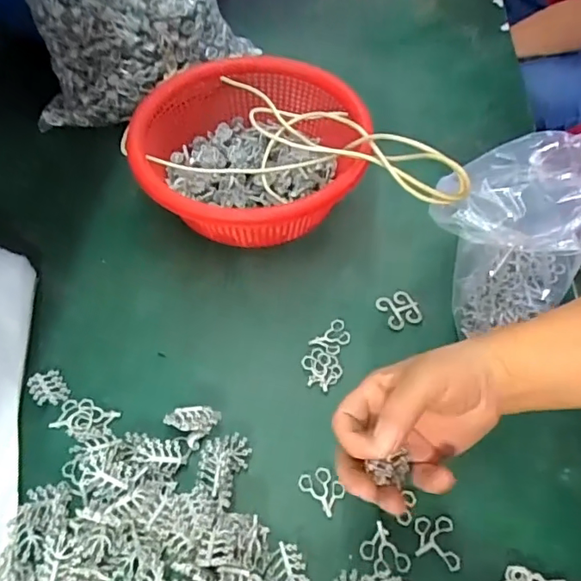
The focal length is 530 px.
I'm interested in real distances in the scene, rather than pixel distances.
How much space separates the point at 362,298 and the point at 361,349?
54mm

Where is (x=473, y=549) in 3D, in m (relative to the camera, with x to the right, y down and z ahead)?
(0.129, 0.183, 0.376)

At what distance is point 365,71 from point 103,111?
12.36 inches

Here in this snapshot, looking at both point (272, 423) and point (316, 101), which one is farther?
point (316, 101)

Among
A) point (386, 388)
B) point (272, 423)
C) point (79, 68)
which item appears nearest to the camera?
point (386, 388)

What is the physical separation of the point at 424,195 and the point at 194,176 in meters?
0.229

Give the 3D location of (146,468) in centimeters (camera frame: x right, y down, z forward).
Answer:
(-10.7, 13.3, 39.7)

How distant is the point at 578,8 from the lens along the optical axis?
0.696 m

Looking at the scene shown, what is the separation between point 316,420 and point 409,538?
0.356ft

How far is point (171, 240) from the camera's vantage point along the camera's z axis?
55.4cm

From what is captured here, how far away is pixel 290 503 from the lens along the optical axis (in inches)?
15.70

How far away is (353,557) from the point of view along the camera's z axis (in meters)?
0.377

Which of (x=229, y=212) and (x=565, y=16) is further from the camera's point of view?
(x=565, y=16)

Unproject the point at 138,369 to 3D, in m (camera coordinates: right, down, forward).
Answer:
(-0.133, 0.069, 0.463)

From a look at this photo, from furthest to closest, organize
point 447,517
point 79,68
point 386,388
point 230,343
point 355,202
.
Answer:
1. point 79,68
2. point 355,202
3. point 230,343
4. point 447,517
5. point 386,388

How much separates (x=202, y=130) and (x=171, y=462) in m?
0.371

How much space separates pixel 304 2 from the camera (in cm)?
75.0

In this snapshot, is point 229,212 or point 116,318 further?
point 116,318

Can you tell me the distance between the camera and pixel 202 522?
1.174 ft

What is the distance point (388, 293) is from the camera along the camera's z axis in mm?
500

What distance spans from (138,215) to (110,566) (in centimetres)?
36.2

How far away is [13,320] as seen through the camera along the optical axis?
0.472 meters

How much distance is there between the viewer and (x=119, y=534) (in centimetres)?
37.0
